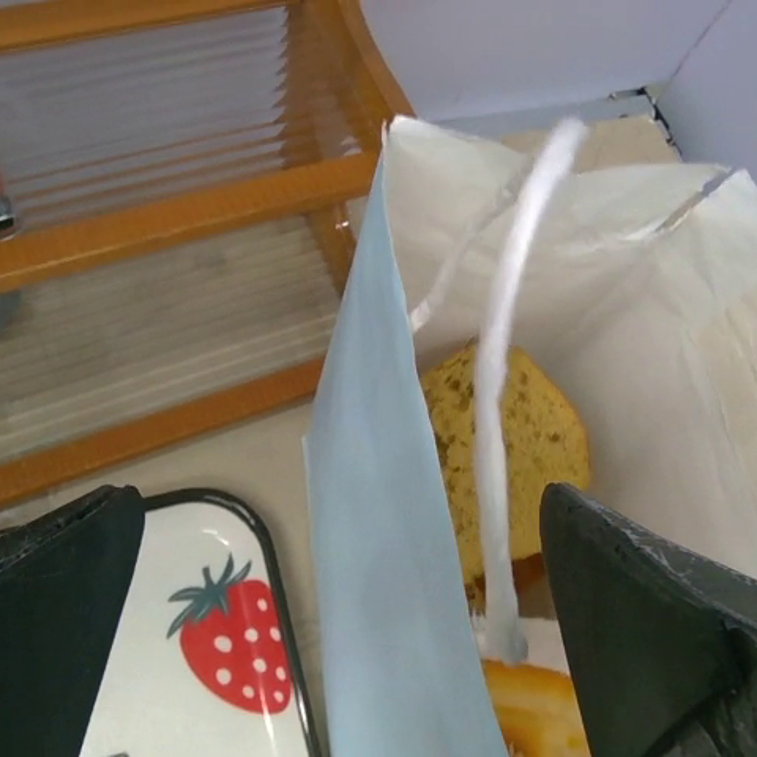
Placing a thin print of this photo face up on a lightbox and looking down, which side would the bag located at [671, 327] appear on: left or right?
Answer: right
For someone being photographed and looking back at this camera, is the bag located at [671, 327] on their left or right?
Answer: left
